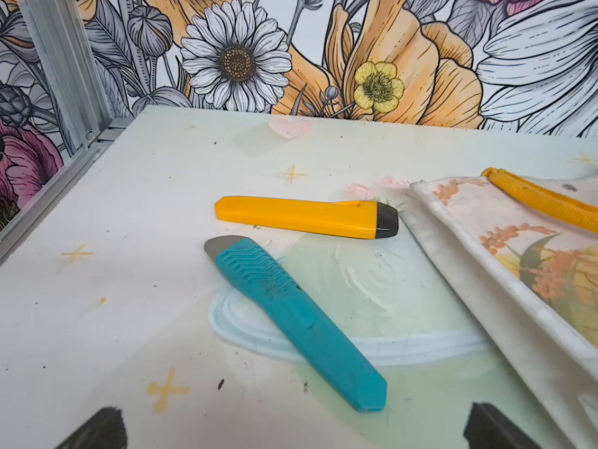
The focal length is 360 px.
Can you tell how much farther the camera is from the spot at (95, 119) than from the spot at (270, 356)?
213 millimeters
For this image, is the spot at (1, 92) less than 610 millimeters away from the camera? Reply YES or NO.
YES
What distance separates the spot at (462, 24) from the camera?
364 millimeters
